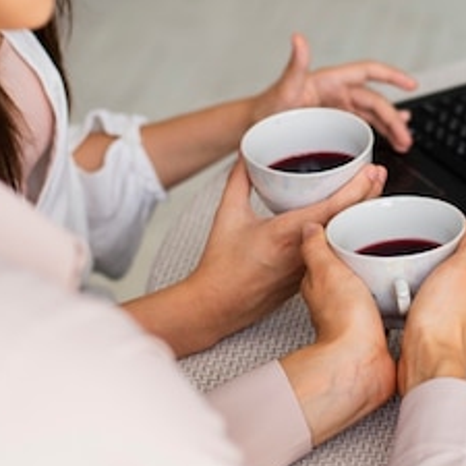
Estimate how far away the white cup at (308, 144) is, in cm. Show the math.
Edges: (240, 153), (373, 153)
True size: about 10.8 cm
Apparent size = 373 - 240 = 133 px
Focal length: about 1560 px
Depth = focal length * true size / apparent size = 1560 * 10.8 / 133 = 126.7 cm
